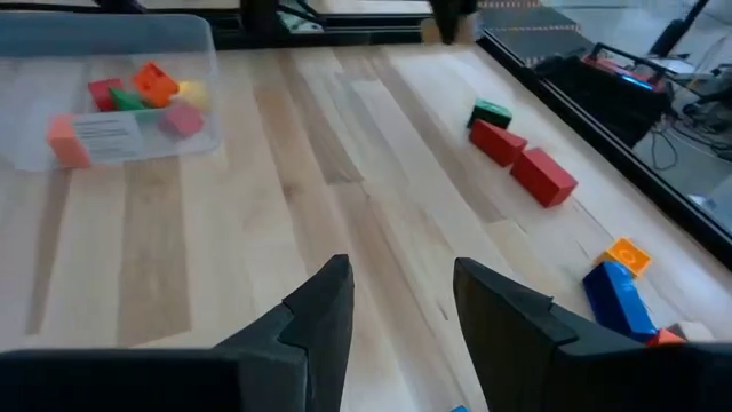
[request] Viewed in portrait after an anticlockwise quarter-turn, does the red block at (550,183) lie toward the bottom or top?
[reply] Top
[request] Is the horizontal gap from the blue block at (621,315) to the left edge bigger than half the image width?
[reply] Yes
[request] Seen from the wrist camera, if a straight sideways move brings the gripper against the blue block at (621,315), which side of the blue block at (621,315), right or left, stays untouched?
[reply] Right
